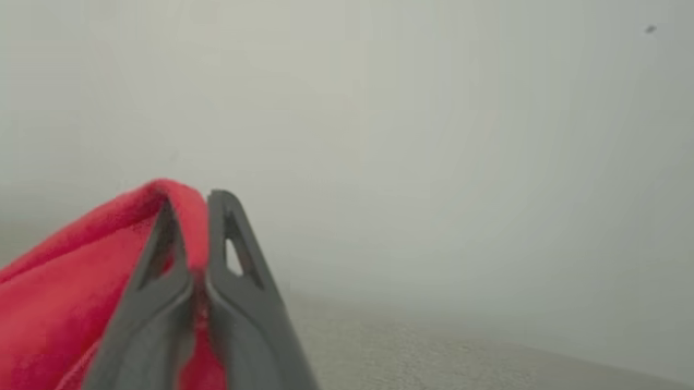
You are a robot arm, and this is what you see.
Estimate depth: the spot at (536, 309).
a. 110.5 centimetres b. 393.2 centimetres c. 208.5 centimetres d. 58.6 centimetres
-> d
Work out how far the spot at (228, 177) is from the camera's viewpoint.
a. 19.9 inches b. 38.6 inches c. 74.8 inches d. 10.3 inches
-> a
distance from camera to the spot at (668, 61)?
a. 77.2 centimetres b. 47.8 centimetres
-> b
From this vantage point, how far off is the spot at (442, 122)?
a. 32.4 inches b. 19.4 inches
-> b
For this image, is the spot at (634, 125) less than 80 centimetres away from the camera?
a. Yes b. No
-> a
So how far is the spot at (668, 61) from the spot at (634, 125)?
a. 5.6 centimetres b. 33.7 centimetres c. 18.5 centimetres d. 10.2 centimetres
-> a
